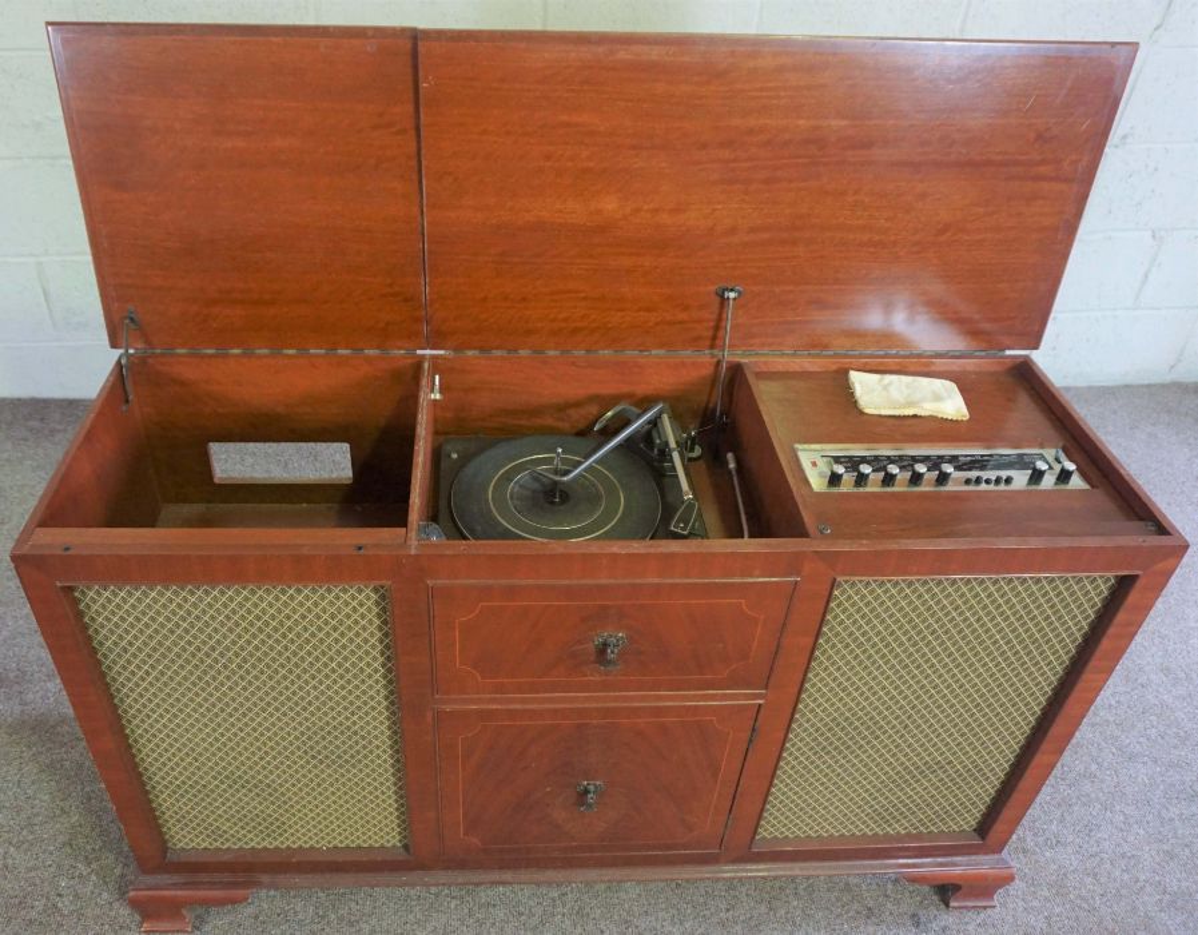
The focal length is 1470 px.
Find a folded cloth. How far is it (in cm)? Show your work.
Location: (907, 396)
Edges: (848, 385), (968, 410)
Size in pixels = √((968 − 848)² + (410 − 385)²) = 123 px
Actual size ≈ 16.8 cm
Depth = focal length × actual size / size in pixels = 1470 × 16.8 / 123 = 200.8 cm
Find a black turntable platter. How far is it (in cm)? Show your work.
Location: (546, 502)
Edges: (450, 489), (659, 497)
Size in pixels = √((659 − 450)² + (497 − 489)²) = 209 px
Actual size ≈ 27.6 cm
Depth = focal length × actual size / size in pixels = 1470 × 27.6 / 209 = 194.1 cm
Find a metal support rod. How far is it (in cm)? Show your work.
Location: (723, 369)
Edges: (716, 437), (731, 286)
Size in pixels = √((731 − 716)² + (437 − 286)²) = 152 px
Actual size ≈ 20.9 cm
Depth = focal length × actual size / size in pixels = 1470 × 20.9 / 152 = 202.1 cm
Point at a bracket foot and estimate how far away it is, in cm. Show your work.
Location: (964, 884)
Edges: (903, 878), (1013, 882)
Size in pixels = √((1013 − 903)² + (882 − 878)²) = 110 px
Actual size ≈ 15.6 cm
Depth = focal length × actual size / size in pixels = 1470 × 15.6 / 110 = 208.5 cm
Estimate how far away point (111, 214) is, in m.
1.92
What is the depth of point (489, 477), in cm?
197.4
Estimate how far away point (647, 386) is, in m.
2.10
